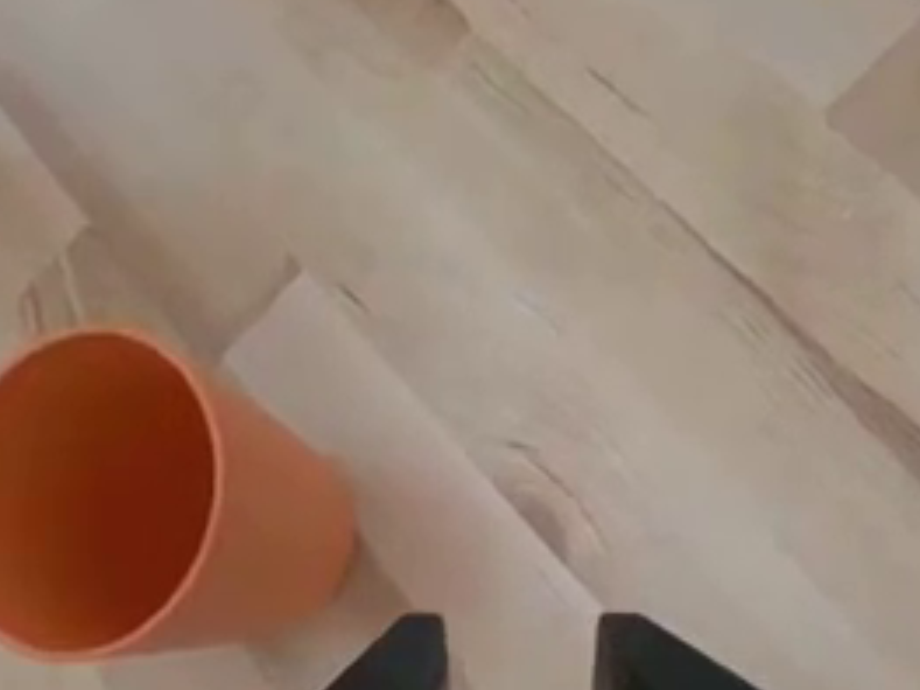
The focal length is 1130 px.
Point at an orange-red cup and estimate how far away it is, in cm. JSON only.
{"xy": [145, 509], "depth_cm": 33.0}
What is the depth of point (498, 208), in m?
0.352
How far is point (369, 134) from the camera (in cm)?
37.3
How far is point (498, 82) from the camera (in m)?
0.359
